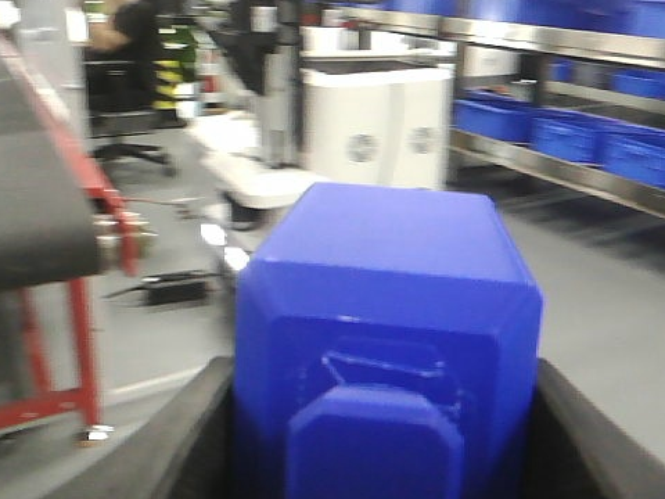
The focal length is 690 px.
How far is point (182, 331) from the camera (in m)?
2.30
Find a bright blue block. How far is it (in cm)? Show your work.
Position in the image: (389, 313)
Opposite edges: (234, 361), (535, 384)
Apparent size = √((535 - 234)² + (384 - 361)²) = 302 px
Real size ≈ 4.7 cm
Distance = focal length · real size / apparent size = 690 · 4.7 / 302 = 10.7 cm
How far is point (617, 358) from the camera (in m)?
2.20
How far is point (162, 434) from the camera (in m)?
0.09
